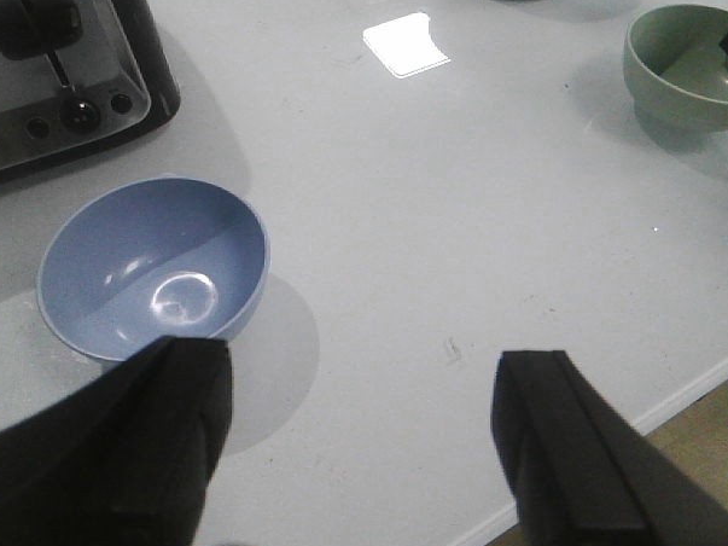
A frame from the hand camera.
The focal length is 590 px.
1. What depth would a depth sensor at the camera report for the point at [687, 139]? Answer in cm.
50.2 cm.
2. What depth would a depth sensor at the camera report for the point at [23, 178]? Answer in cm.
45.6 cm.
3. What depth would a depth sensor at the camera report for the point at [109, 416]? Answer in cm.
8.4 cm.
